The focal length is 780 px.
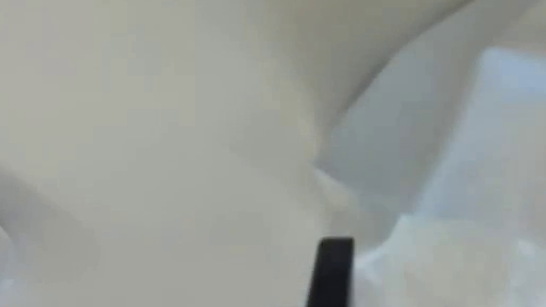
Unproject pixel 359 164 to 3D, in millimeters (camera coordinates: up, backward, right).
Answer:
(-3, -183, 21)

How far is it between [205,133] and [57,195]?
38 millimetres

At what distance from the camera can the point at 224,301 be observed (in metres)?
0.207

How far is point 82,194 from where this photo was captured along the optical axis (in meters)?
0.192

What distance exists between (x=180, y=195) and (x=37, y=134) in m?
0.034

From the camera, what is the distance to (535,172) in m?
0.180

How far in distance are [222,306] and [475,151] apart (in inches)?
3.10

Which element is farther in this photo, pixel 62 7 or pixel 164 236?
pixel 164 236

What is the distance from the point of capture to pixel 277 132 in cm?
18.5

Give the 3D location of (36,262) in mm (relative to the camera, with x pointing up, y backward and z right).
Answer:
(-27, -201, -57)

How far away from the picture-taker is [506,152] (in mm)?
179

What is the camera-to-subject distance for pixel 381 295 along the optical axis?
19.9 centimetres

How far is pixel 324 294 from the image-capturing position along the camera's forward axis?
13.4 cm

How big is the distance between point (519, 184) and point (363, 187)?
38 mm

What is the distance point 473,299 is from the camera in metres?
0.195

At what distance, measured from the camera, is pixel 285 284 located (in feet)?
0.673

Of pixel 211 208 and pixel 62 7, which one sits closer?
pixel 62 7

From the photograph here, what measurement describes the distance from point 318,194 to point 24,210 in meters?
0.069

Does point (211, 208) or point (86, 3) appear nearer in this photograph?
point (86, 3)

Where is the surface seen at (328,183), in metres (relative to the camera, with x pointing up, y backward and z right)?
(-0.007, -0.189, 0.014)

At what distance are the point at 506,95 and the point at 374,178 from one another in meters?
0.037
